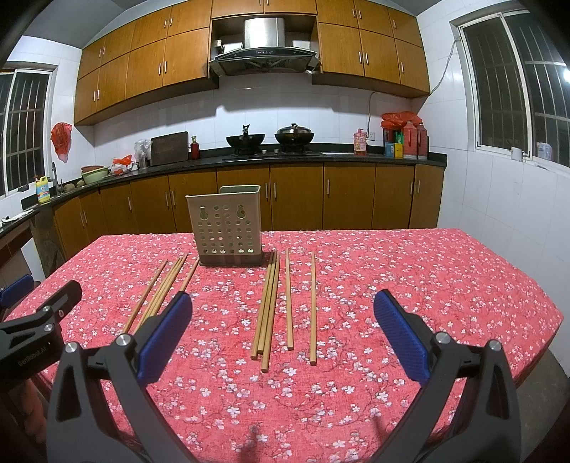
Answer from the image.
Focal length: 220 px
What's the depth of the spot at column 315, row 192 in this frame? 1.55 m
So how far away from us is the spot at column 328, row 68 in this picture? 1.38 m
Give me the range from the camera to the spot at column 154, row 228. 1.55 m
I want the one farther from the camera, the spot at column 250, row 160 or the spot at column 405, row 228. The spot at column 405, row 228
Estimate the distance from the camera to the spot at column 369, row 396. 0.16 m
